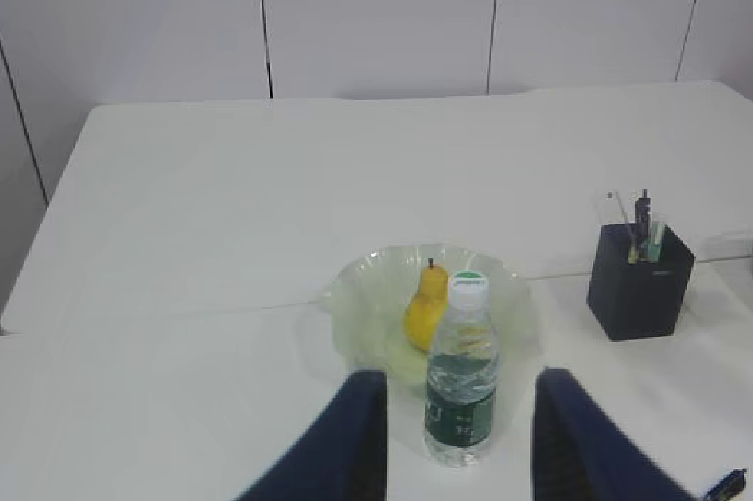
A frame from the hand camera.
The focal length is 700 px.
- width of the bottle in scene: 5.4 cm
- the bottle depth estimate: 55.3 cm
